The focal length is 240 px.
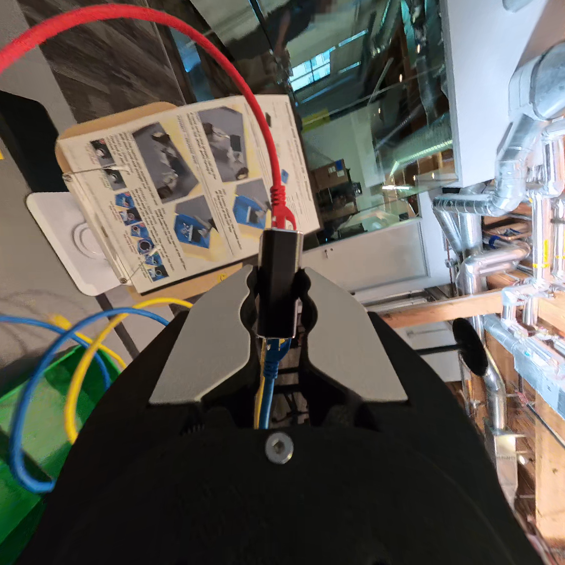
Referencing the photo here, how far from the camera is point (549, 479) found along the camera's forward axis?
3311mm

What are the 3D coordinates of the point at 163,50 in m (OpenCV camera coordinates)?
(-1.197, -2.343, 2.391)

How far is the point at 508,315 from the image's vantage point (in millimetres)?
2373

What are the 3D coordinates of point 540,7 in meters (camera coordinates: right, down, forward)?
(1.922, -2.047, 1.766)

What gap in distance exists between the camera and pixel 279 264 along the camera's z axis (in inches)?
4.85

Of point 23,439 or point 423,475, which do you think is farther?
point 23,439

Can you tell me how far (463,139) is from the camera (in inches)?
84.11

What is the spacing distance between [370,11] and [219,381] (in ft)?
23.559

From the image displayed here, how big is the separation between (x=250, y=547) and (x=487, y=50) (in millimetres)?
3135

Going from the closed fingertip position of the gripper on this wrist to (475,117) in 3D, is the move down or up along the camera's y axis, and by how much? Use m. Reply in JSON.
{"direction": "up", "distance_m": 1.430}

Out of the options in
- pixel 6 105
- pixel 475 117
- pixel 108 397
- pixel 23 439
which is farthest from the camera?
pixel 475 117

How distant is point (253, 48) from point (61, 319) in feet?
16.869

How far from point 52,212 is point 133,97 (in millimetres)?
1968

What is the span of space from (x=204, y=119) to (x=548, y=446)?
517.3 centimetres

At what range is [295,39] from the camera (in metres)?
4.698

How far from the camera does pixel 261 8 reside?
367.7 cm

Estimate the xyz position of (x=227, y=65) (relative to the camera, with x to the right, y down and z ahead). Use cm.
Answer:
(-3.2, -12.7, 13.9)

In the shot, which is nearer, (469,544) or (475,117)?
(469,544)

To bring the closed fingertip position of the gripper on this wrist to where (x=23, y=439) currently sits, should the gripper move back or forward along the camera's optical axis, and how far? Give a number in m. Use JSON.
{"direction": "forward", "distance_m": 0.233}

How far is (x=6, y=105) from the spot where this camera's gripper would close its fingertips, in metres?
0.697

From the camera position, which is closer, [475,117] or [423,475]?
[423,475]

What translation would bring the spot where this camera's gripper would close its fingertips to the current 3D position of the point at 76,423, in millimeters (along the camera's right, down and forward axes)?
(-388, 274, 304)

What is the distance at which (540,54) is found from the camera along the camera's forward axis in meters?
1.692

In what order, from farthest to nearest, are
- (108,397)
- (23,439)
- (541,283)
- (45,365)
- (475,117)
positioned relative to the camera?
(541,283)
(475,117)
(23,439)
(45,365)
(108,397)

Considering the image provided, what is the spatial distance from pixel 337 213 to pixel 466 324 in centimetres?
351.9

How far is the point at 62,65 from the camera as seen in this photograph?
4.432 ft

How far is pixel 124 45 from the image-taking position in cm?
186.7
